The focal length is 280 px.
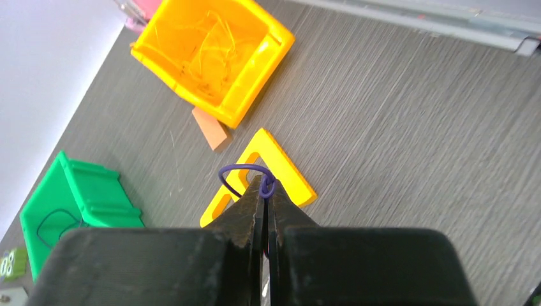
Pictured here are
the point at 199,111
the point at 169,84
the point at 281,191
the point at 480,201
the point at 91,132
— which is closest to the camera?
the point at 281,191

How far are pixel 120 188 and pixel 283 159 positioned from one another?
0.28 meters

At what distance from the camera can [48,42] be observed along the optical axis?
51.4 centimetres

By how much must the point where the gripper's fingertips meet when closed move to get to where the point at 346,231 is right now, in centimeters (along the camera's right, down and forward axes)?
(1.2, -0.7, -11.5)

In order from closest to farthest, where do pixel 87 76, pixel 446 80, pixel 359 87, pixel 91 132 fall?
pixel 446 80
pixel 359 87
pixel 91 132
pixel 87 76

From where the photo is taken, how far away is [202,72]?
39.3 centimetres

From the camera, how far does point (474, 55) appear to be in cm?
23.1

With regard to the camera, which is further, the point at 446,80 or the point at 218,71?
the point at 218,71

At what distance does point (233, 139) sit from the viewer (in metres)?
0.34

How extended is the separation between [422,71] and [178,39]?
31.1cm

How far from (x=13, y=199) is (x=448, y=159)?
799mm

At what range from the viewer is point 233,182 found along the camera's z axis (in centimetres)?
30.1

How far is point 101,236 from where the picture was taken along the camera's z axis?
0.03 metres

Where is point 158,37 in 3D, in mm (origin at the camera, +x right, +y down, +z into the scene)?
(-150, -154, 362)

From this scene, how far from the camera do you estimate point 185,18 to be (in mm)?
373

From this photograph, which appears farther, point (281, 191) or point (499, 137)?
point (499, 137)

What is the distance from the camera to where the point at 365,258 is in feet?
0.11

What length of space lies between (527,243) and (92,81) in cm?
69.6

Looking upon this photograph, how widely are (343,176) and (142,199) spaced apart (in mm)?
289

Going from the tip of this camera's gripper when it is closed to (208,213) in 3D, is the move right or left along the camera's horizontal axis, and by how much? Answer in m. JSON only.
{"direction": "left", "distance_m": 0.067}

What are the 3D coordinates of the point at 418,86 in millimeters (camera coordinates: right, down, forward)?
(131, -61, 247)

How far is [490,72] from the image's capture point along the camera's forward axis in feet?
0.73

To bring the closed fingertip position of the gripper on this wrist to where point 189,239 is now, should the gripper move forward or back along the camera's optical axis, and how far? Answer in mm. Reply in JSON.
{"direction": "back", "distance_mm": 116}

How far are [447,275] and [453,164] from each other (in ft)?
0.74

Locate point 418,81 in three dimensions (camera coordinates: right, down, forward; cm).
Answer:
(13.3, -6.5, 24.8)

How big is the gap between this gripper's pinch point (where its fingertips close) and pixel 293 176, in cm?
11.9
